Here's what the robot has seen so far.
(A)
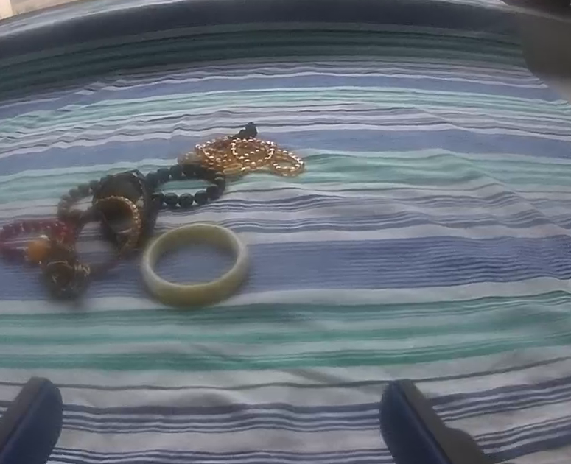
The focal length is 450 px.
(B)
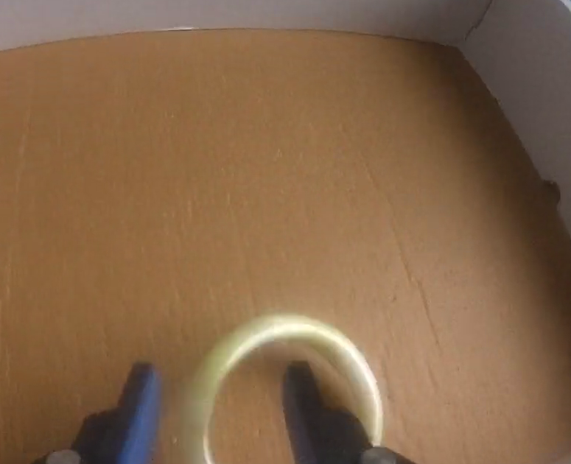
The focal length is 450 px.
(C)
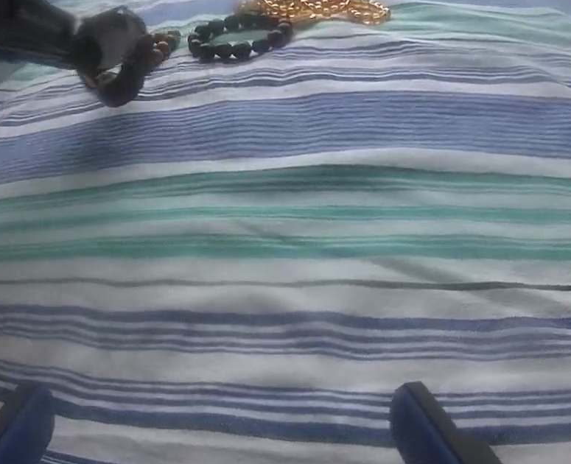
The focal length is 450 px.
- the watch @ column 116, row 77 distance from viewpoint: 22.7 centimeters
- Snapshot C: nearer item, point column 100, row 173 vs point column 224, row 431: point column 224, row 431
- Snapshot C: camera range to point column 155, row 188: 20.8 centimeters
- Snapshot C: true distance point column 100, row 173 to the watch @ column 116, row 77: 5.5 centimeters
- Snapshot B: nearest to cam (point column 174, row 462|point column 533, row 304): point column 174, row 462
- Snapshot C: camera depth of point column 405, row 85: 24.2 centimeters
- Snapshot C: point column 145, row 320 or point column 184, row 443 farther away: point column 145, row 320
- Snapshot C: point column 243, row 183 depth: 20.2 centimeters
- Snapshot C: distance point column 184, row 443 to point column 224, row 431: 1.3 centimeters
